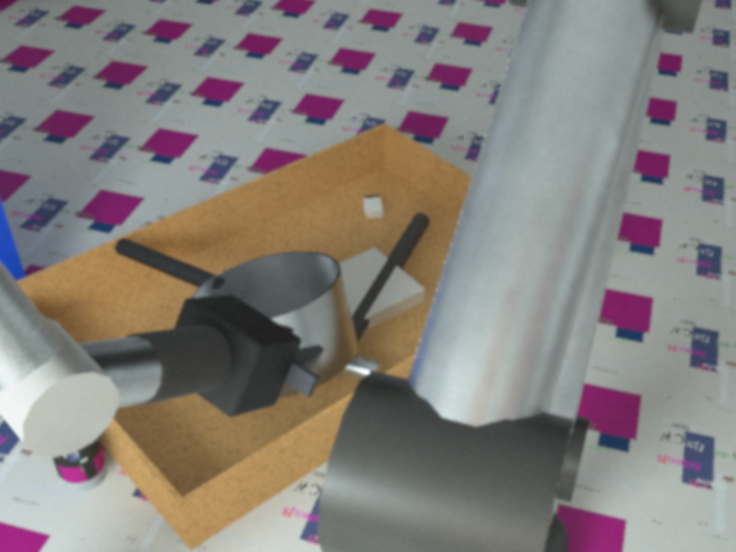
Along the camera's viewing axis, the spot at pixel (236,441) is 1003 mm out.
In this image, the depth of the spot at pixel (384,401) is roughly 340 mm.
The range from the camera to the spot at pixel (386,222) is 1314 mm.
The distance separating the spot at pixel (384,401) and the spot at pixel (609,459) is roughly 711 mm.
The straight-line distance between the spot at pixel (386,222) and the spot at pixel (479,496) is 1011 mm.
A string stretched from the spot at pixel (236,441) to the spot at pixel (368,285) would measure 279 mm.
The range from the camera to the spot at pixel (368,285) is 1172 mm.
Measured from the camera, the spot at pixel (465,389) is 334 mm away.
